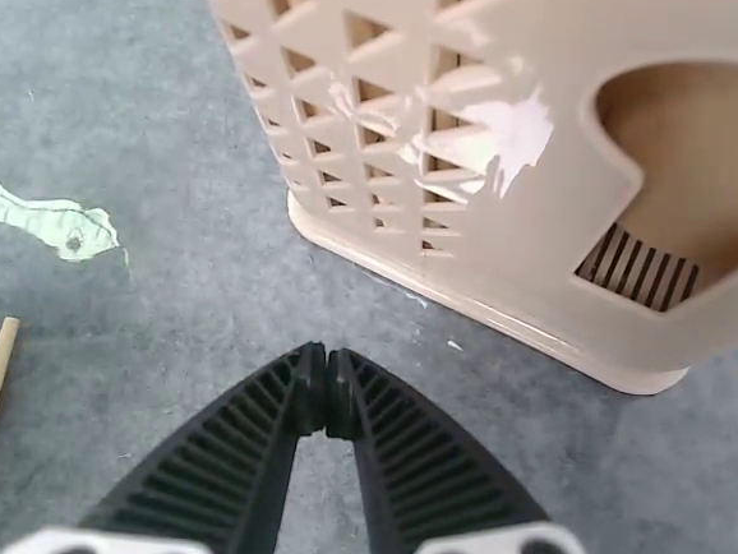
Estimate the camera's range to the basket wall located at (x=464, y=153). In millimetres, please.
Answer:
110
the depth at the spot at pixel (x=245, y=158) in millimetres?
Answer:
216
Could you work out the distance between the spot at pixel (x=280, y=207) and the basket wall located at (x=464, y=153) in millimetres?
Answer:
111
What's the distance to the spot at pixel (x=687, y=464) from the camera position in millimetres?
Answer:
173
